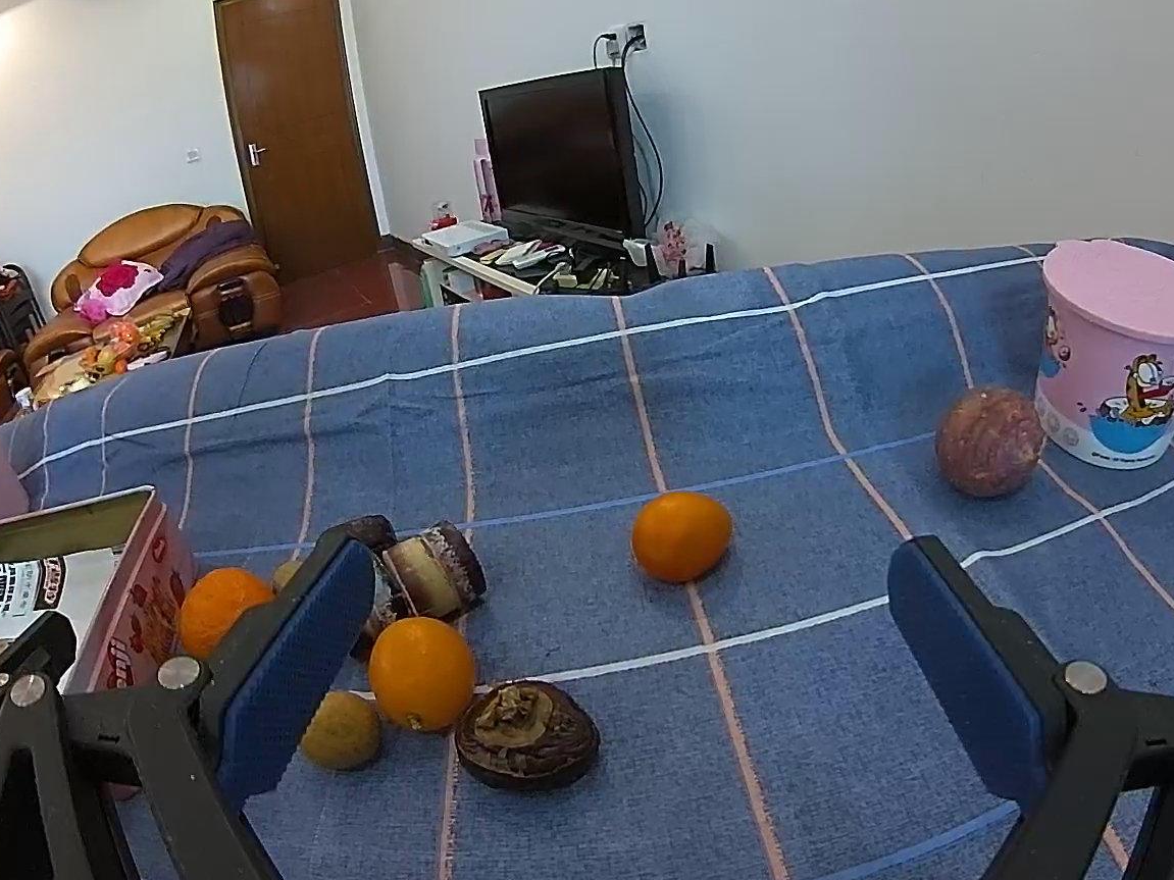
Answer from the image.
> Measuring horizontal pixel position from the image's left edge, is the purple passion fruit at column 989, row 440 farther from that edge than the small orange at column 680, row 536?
Yes
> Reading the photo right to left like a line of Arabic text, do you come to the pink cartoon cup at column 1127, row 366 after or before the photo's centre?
Before
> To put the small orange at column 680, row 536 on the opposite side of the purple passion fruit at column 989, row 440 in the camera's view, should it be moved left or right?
Right
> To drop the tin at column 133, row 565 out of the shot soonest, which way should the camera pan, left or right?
Right
